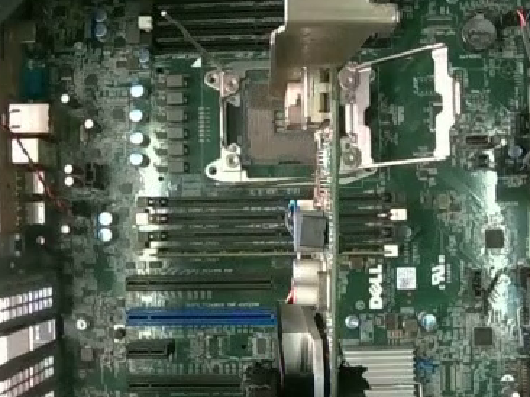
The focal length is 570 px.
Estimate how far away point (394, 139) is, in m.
0.343
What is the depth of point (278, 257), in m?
0.344
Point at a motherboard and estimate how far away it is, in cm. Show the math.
Position in the image: (191, 225)
Opposite edges: (28, 219), (527, 206)
Size in pixels = √((527 - 28)² + (219 - 206)²) = 499 px
True size ≈ 29.7 cm
Depth = focal length · true size / size in pixels = 570 · 29.7 / 499 = 33.9 cm
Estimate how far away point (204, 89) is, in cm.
34.9
